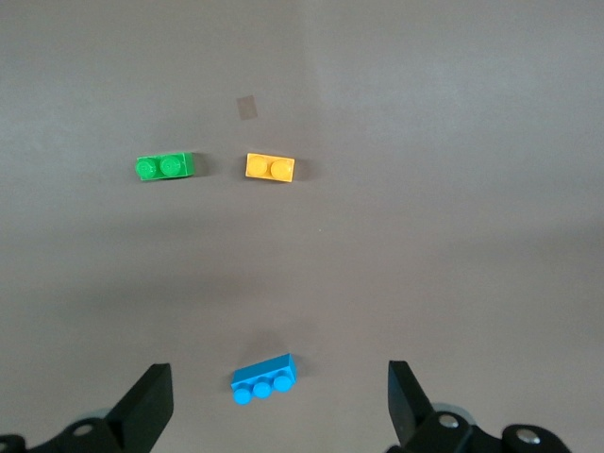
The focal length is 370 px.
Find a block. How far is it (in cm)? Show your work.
Location: (276, 373)
Opposite edges: (232, 390), (296, 369)
Size in pixels = √((296 - 232)² + (390 - 369)²) = 67 px
True size ≈ 10.0 cm
Distance = focal length · true size / size in pixels = 370 · 10.0 / 67 = 55.2 cm
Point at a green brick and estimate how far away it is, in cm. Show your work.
Location: (164, 165)
Opposite edges: (135, 169), (192, 163)
Size in pixels = √((192 - 135)² + (169 - 163)²) = 57 px
True size ≈ 7.3 cm
Distance = focal length · true size / size in pixels = 370 · 7.3 / 57 = 47.4 cm
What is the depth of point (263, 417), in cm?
61.4
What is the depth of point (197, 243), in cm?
54.7
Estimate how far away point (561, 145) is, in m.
0.528
